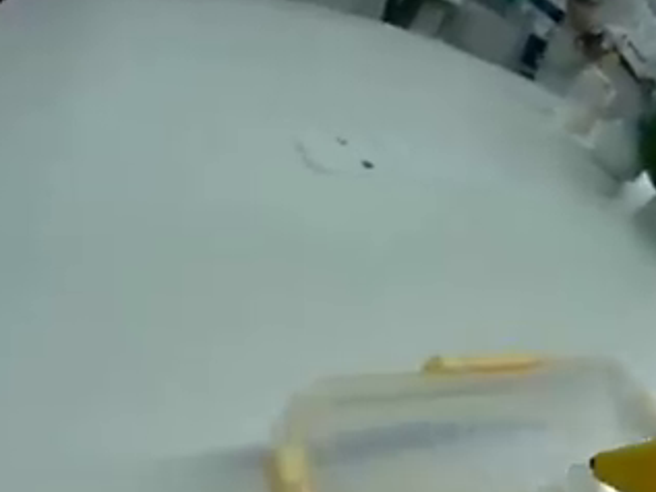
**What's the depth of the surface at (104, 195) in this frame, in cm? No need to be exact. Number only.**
25

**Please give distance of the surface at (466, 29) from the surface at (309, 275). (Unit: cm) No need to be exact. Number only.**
263

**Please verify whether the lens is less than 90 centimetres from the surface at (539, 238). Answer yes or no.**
yes

